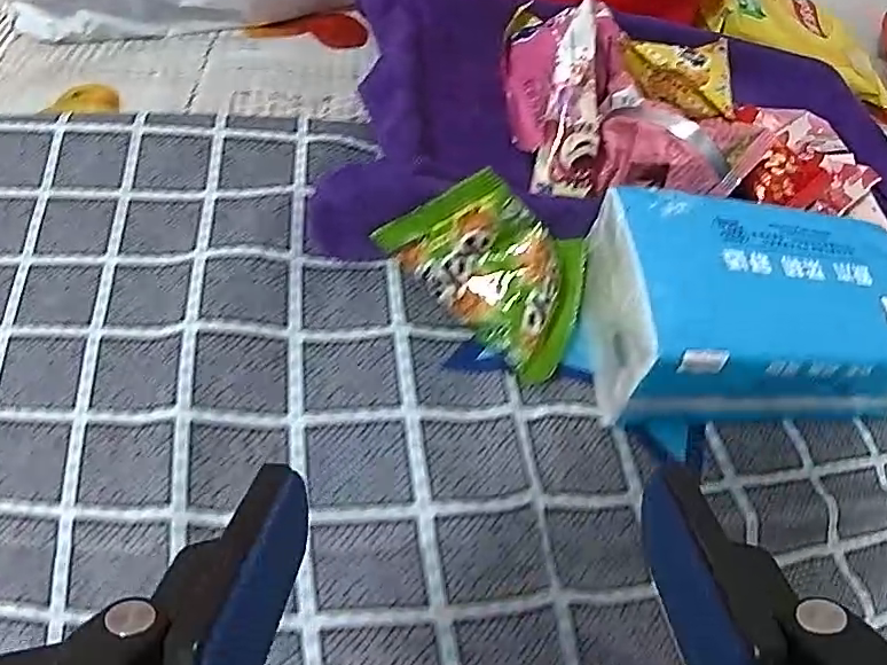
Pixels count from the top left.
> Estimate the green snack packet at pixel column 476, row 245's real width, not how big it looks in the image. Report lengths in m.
The width across the green snack packet at pixel column 476, row 245 works out to 0.049 m.
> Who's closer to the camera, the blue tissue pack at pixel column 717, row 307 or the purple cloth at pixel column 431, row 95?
Of the two, the blue tissue pack at pixel column 717, row 307 and the purple cloth at pixel column 431, row 95, the one nearest the camera is the blue tissue pack.
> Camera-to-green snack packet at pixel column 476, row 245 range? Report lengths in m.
From where the picture was taken, the green snack packet at pixel column 476, row 245 is about 0.269 m away.
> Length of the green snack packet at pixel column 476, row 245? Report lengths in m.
The maximum extent of the green snack packet at pixel column 476, row 245 is roughly 0.078 m.
